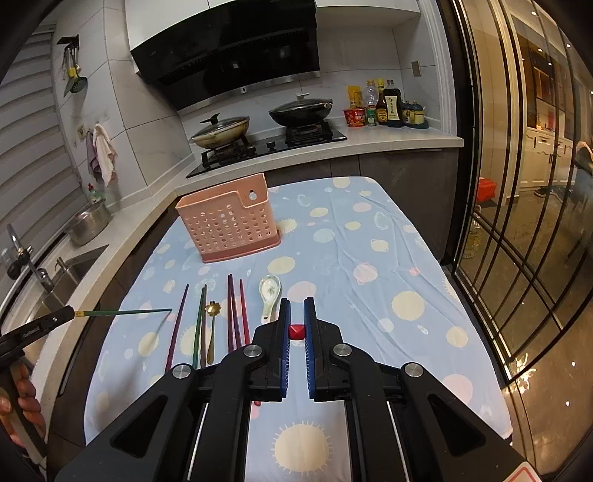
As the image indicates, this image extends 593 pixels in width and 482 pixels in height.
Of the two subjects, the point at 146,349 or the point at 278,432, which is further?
the point at 146,349

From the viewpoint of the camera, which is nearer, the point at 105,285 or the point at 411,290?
the point at 411,290

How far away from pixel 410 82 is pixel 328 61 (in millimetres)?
500

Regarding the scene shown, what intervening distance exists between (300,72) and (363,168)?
716 mm

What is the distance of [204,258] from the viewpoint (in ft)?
1.590

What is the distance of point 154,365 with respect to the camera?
0.949 ft

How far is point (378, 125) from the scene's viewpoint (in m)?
1.090

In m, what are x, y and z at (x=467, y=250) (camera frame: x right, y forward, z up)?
(0.992, 1.084, -0.009)

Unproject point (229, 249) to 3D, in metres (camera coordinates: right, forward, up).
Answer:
(-0.146, 0.472, -0.001)

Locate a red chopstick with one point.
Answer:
[295, 332]

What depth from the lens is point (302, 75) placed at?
3.363 ft

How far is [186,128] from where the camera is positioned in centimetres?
122.2

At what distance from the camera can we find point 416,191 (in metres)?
0.929

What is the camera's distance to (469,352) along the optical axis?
218mm

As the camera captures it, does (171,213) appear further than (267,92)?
No

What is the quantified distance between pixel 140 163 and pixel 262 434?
1095 millimetres

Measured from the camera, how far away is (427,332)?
0.862 feet

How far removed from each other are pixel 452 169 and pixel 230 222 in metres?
1.007
